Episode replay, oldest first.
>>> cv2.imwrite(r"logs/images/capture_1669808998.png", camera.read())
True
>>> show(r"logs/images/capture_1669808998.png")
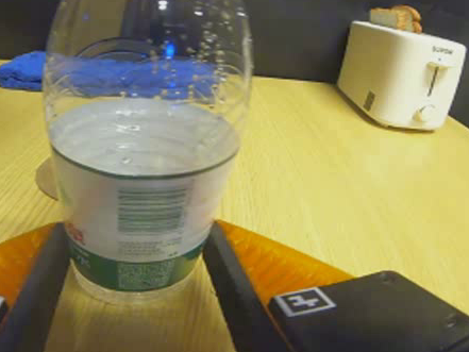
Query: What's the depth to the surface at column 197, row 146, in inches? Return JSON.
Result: {"result_in": 3.9}
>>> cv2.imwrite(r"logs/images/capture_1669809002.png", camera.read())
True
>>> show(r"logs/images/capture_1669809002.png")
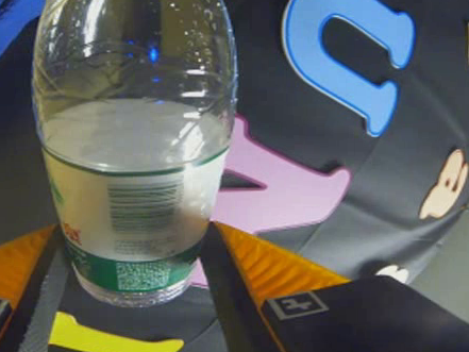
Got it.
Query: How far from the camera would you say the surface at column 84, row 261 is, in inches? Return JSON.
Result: {"result_in": 4.9}
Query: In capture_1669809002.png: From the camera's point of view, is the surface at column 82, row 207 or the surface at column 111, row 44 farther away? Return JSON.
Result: {"result": "surface at column 82, row 207"}
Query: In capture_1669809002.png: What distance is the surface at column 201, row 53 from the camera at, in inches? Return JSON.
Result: {"result_in": 3.5}
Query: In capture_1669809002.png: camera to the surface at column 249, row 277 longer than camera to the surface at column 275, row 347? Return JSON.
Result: {"result": true}
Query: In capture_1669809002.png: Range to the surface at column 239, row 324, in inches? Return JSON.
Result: {"result_in": 3.7}
